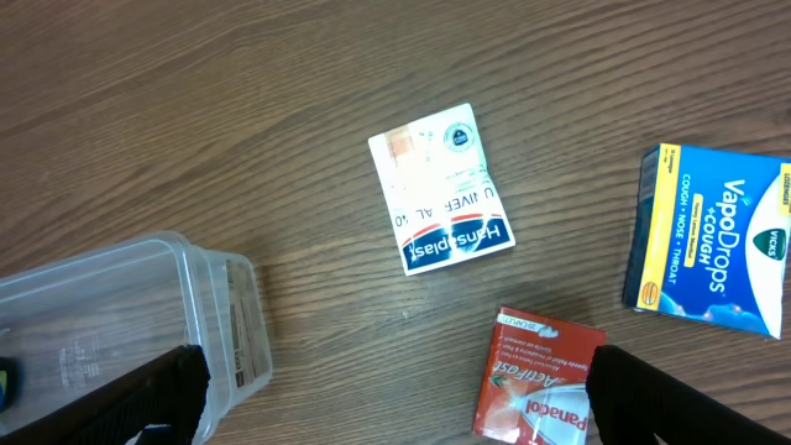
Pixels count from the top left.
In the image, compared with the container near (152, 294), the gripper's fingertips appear lower.
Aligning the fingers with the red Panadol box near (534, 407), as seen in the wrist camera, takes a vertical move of 148 mm down.
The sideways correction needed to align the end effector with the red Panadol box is 92 mm right.
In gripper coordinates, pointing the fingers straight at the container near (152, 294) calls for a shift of 219 mm left and 140 mm down.
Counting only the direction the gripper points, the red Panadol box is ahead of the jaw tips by 115 mm.
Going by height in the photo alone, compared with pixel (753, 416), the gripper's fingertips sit higher.
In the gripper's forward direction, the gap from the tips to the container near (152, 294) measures 228 mm.
